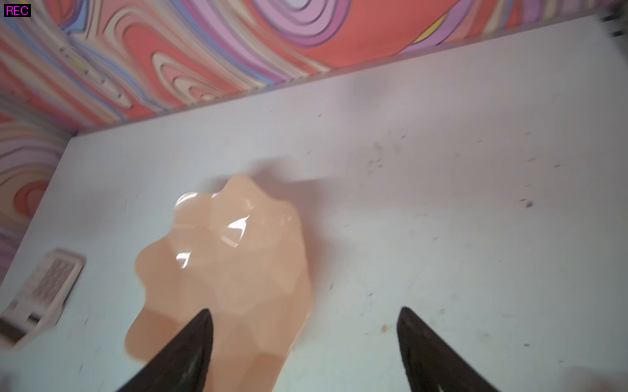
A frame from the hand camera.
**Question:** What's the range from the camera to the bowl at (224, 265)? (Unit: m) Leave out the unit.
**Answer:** 0.332

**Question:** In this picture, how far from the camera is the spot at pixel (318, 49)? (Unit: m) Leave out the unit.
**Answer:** 0.413

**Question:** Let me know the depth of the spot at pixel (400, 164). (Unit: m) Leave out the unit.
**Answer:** 0.314

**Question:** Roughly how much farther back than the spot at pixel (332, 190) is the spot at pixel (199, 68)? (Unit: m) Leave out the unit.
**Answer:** 0.130

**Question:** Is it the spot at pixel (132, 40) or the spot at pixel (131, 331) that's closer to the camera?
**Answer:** spot at pixel (131, 331)

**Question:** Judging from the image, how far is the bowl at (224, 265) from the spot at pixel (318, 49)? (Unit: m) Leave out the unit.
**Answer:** 0.393

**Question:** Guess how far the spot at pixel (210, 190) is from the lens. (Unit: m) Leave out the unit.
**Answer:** 0.401

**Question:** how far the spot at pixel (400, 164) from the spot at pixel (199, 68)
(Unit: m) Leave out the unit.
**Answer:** 0.437

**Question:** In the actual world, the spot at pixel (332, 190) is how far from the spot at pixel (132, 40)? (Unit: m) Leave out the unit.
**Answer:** 0.462

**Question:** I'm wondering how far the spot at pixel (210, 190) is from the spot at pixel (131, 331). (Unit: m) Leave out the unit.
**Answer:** 0.214

